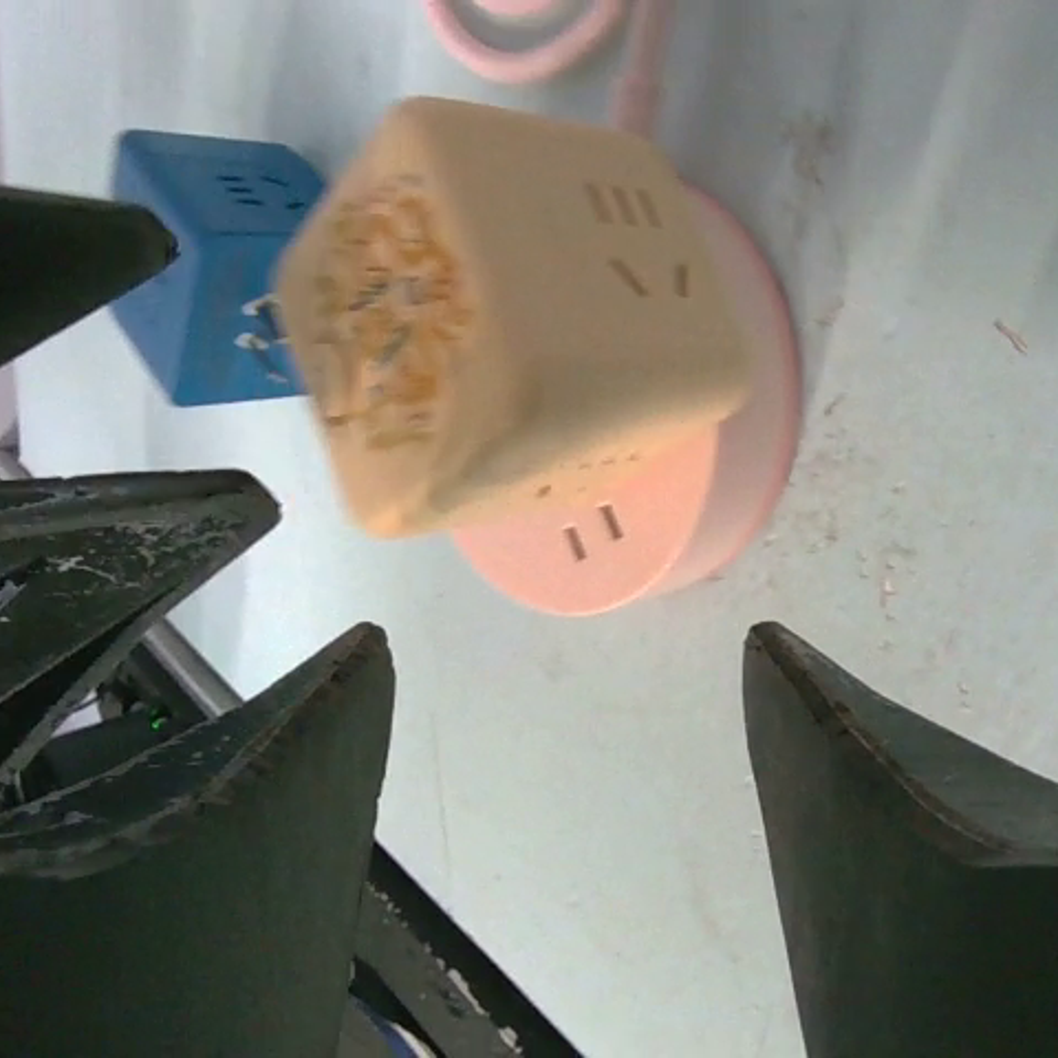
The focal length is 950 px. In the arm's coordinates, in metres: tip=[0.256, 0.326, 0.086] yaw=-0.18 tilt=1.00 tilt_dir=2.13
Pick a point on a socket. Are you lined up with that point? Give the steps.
Socket: pixel (633, 541)
Spot straight below the gripper: (830, 558)
Offset right in the image ≈ -0.028 m
Offset up in the image ≈ 0.004 m
Image right, in the arm's axes = (cos(yaw), sin(yaw)) = (cos(-0.18), sin(-0.18)) = (0.984, -0.179)
Image up, in the arm's axes = (-sin(yaw), cos(yaw)) = (0.179, 0.984)
Move = offset right * image right + offset up * image up = -0.028 * (0.984, -0.179) + 0.004 * (0.179, 0.984) = (-0.027, 0.009) m
Target = tip + move = (0.256, 0.326) + (-0.027, 0.009) = (0.229, 0.335) m
Length of the move = sqrt((-0.027)^2 + 0.009^2) = 0.028 m
Lined up (within 0.02 m)? 0.028 >= 0.02, so no
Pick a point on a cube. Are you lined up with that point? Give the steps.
Cube: pixel (503, 307)
Spot straight below the gripper: (830, 558)
Offset right in the image ≈ -0.001 m
Offset up in the image ≈ 0.052 m
Image right, in the arm's axes = (cos(yaw), sin(yaw)) = (cos(-0.18), sin(-0.18)) = (0.984, -0.179)
Image up, in the arm's axes = (-sin(yaw), cos(yaw)) = (0.179, 0.984)
Move = offset right * image right + offset up * image up = -0.001 * (0.984, -0.179) + 0.052 * (0.179, 0.984) = (0.008, 0.051) m
Target = tip + move = (0.256, 0.326) + (0.008, 0.051) = (0.264, 0.377) m
Length of the move = sqrt(0.008^2 + 0.051^2) = 0.052 m
Lined up (within 0.02 m)? 0.052 >= 0.02, so no
